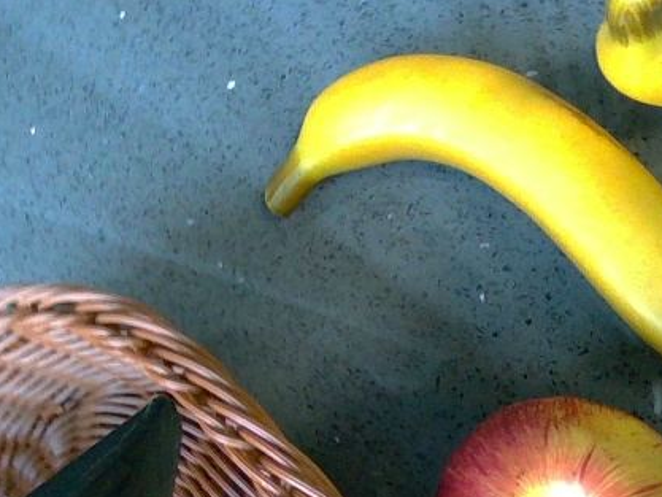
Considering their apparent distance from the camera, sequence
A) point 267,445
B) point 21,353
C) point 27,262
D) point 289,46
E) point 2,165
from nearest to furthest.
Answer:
point 267,445
point 21,353
point 289,46
point 27,262
point 2,165

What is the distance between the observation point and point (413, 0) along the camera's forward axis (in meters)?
0.282

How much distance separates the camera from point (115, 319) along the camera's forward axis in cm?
21.1

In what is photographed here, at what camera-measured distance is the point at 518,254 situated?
0.235 m

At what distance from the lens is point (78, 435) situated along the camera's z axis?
11.06 inches

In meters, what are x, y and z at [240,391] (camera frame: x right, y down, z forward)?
(-0.027, 0.042, 0.188)

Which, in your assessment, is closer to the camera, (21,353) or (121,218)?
(21,353)

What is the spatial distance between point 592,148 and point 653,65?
0.103ft

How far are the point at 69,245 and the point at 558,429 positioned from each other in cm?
26.8

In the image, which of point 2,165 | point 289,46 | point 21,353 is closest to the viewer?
point 21,353

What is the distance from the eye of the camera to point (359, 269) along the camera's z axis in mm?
262

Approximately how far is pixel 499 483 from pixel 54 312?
16.1 cm

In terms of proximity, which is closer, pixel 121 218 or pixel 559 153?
pixel 559 153

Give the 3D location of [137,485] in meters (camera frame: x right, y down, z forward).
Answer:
(-0.026, 0.031, 0.084)

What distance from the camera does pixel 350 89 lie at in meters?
0.244

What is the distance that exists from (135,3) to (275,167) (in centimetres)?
14.2

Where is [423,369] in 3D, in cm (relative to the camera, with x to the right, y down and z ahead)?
(3.5, 4.6, 23.9)

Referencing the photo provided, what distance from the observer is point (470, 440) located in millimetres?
171

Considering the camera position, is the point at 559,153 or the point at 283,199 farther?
the point at 283,199

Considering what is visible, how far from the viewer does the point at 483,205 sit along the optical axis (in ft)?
0.805

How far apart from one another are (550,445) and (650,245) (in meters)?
0.070

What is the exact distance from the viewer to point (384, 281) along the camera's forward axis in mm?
255

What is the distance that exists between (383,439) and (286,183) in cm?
11.0
